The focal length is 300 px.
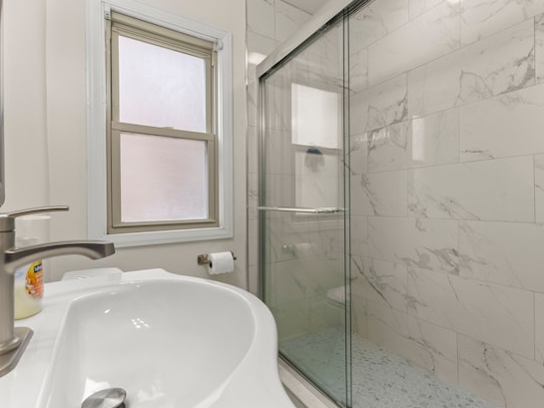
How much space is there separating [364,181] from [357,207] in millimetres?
176

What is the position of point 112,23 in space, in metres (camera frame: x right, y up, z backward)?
(-0.65, 0.74, -1.24)

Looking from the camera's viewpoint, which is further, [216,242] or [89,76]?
[216,242]

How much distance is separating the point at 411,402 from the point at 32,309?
145 centimetres

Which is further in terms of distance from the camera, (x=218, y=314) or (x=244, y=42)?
(x=244, y=42)

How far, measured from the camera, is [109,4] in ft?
3.90

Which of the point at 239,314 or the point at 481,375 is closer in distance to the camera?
the point at 239,314

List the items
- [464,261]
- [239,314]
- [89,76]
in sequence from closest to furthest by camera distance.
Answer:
[239,314] < [89,76] < [464,261]

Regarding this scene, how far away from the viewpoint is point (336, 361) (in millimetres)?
1186

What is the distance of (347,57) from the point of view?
1.13m

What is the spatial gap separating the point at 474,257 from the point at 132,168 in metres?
1.59

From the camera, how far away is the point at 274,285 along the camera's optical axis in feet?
5.05

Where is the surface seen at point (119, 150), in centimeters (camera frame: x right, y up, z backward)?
(-63, 22, -126)

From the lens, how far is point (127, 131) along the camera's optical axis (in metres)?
1.27

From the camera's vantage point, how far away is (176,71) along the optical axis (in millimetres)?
1432

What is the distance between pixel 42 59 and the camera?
105 centimetres

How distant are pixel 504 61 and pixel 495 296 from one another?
997 mm

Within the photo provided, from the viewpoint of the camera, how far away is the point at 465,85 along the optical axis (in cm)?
135

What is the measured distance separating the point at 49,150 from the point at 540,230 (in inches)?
72.5

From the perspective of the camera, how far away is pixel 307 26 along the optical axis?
125 cm

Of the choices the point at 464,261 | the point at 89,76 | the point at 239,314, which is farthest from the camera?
the point at 464,261

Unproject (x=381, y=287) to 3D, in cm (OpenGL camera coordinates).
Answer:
(65, -49, -174)

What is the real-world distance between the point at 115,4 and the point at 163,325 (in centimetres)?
123
